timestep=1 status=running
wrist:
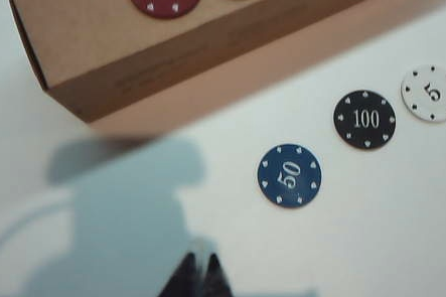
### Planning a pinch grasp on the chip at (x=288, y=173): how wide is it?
3.9 centimetres

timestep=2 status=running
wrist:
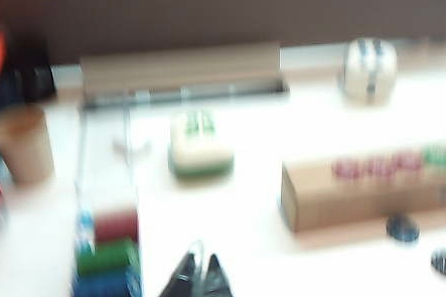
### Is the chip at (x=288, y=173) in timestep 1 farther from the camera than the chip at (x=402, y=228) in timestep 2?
no

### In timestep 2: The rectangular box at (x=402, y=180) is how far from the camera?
54.1 centimetres

